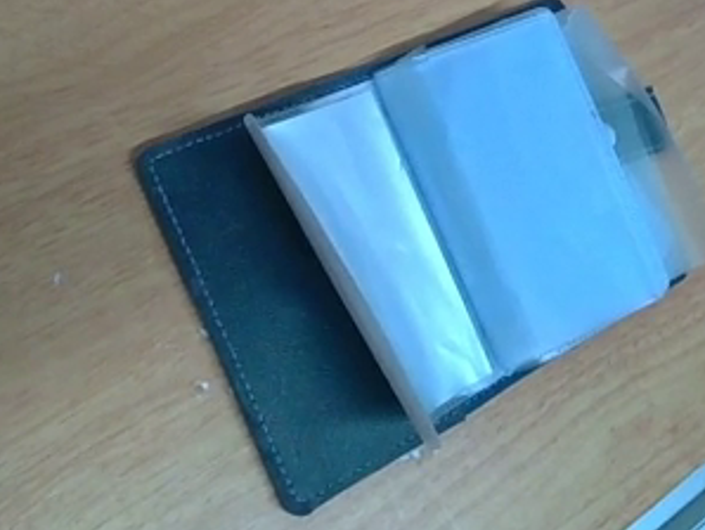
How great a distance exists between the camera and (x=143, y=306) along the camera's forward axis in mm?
238

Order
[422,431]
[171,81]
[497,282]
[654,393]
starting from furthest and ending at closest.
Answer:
[654,393], [497,282], [171,81], [422,431]

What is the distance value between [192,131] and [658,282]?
14.9 cm

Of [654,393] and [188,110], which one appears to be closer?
[188,110]

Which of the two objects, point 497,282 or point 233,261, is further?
point 497,282

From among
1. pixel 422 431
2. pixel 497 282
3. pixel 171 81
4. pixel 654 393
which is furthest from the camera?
pixel 654 393

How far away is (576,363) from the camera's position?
0.30m

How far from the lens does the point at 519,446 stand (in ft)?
0.93

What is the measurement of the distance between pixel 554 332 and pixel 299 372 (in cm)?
7.7

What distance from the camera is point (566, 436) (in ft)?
0.95

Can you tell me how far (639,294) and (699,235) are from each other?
48 mm

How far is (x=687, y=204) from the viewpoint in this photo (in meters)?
0.32

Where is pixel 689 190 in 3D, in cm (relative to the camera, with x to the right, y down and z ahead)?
(11.5, -2.6, 32.4)

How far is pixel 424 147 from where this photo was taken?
26.8 cm

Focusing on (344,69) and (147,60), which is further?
(344,69)

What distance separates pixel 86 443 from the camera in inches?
8.98

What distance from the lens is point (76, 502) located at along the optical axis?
8.87 inches

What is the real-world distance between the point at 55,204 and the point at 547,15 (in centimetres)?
16.1

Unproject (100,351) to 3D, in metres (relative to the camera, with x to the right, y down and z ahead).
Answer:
(-0.063, 0.021, 0.232)

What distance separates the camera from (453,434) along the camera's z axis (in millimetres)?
273

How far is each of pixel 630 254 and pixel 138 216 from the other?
14.8 centimetres

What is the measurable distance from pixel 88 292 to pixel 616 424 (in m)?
0.17

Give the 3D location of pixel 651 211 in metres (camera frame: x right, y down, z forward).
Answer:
(0.093, -0.017, 0.297)
